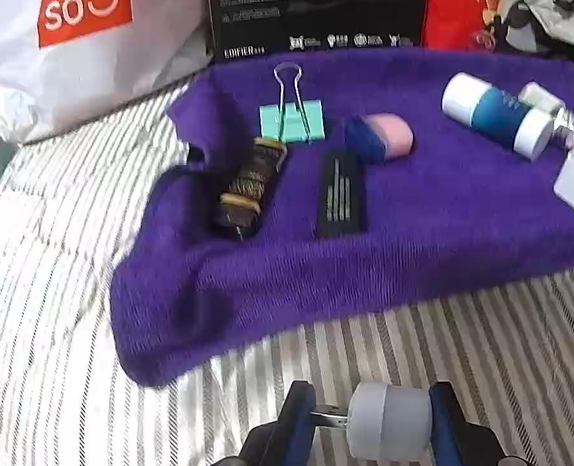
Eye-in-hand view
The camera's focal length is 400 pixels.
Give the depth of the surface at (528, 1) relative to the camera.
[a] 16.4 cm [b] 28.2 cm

[b] 28.2 cm

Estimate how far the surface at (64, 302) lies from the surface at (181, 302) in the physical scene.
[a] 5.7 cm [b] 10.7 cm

[b] 10.7 cm

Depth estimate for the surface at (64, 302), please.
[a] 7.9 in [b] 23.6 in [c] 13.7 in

[a] 7.9 in

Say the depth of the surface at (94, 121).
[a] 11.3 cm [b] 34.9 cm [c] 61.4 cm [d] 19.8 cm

[b] 34.9 cm

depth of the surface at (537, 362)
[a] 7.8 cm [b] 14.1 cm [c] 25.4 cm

[b] 14.1 cm

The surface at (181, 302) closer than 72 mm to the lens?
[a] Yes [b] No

[b] No

